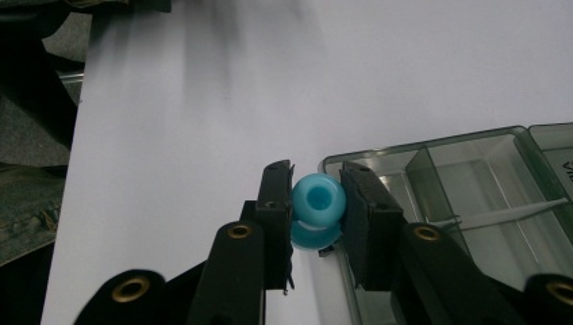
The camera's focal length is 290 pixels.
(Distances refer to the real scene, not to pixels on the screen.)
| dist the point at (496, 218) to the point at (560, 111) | 13 cm. |
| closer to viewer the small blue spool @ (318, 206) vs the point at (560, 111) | The small blue spool @ (318, 206). |
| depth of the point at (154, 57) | 28 cm. |
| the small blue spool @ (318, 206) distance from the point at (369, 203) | 2 cm. |
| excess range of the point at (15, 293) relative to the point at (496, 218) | 9 cm. |
